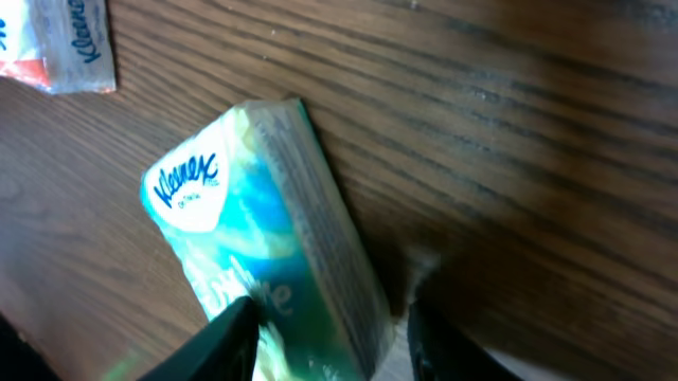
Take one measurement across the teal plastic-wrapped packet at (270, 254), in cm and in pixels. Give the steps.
Real size ≈ 5.0 cm
Edges: (193, 288), (350, 221)
Size in pixels = √((350 − 193)² + (288 − 221)²) = 171 px
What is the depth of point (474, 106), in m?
0.07
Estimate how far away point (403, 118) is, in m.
0.08
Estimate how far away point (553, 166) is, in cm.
7.0
